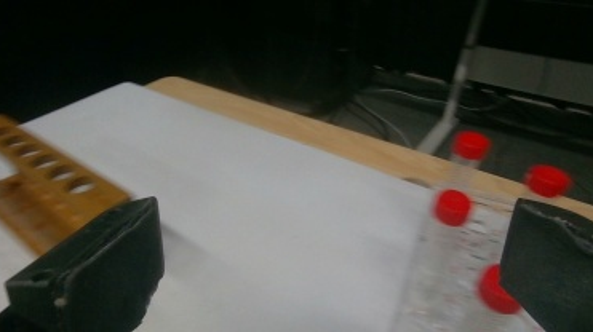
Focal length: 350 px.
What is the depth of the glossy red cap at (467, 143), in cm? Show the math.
Physical size ≈ 2.2 cm
Endpoints: (455, 137), (485, 152)
Apparent size = √((485 − 455)² + (152 − 137)²) = 34 px
Depth = focal length × physical size ÷ apparent size = 350 × 2.2 ÷ 34 = 22.6 cm
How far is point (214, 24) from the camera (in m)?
1.603
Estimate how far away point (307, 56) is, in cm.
156.0
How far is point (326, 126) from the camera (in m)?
0.549
